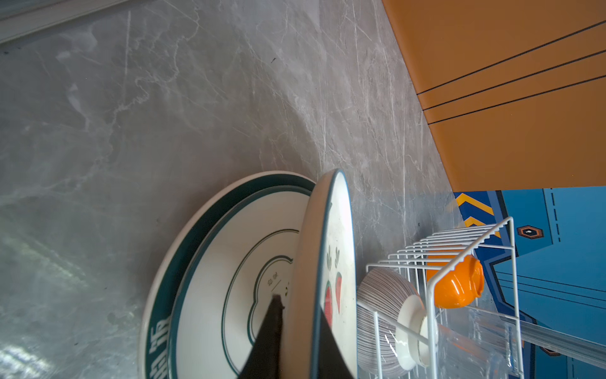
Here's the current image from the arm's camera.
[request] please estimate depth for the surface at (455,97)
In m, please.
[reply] 0.431m.
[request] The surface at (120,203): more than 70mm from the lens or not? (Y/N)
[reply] Y.
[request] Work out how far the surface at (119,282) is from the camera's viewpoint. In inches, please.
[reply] 5.6in.
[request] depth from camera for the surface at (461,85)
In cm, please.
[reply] 41.2cm.
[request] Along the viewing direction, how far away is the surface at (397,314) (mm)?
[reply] 222mm.
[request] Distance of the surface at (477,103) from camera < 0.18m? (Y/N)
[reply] N.
